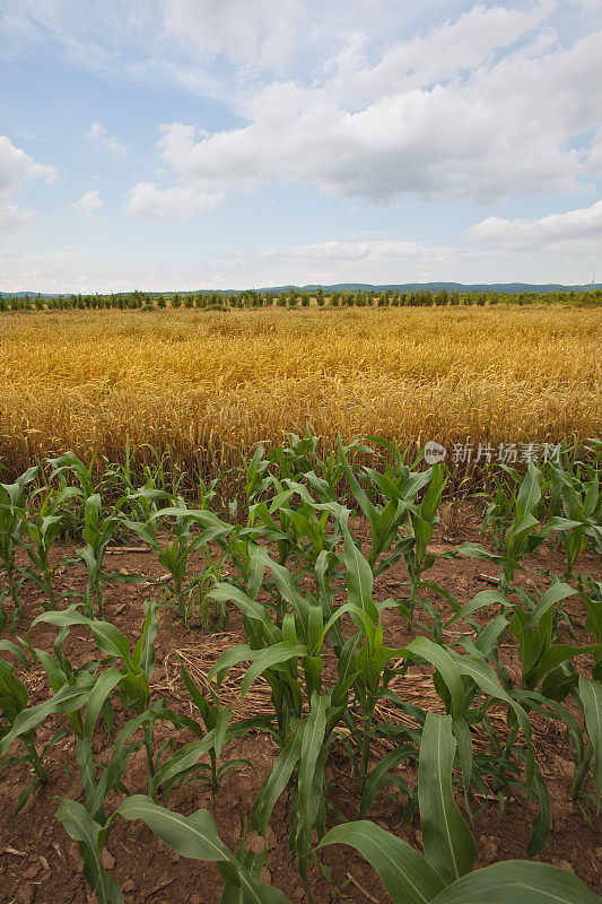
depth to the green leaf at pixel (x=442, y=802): 88 cm.
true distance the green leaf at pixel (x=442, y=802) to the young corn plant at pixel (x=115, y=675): 70 cm.
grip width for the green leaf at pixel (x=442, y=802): 6 cm.
